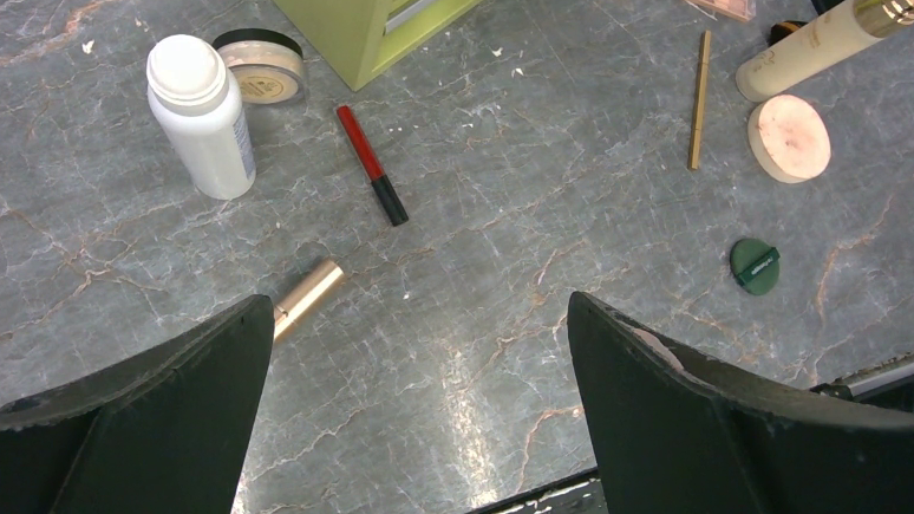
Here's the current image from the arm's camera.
Input: Compared with the spot now at the image centre, does the white bottle cap near (185, 67) slip out of the picture earlier or later when the camera turns left?
Output: later
Input: Moving sideways, through which edge could the white bottle cap near (185, 67) leave the frame only after the longer trip: left or right?
Output: right
